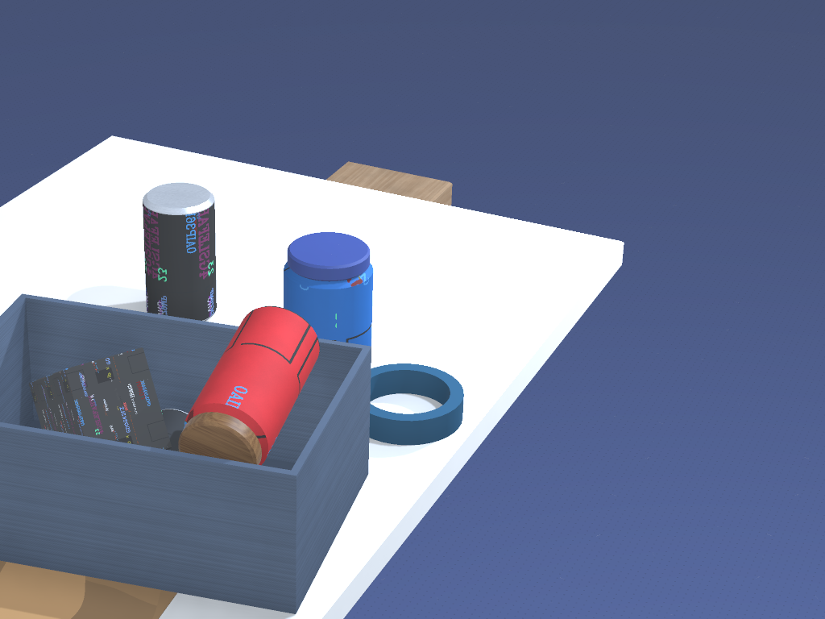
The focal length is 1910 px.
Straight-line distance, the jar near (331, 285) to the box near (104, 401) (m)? Around 0.3 m.
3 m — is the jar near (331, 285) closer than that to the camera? Yes.
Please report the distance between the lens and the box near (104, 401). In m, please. Around 1.5 m.
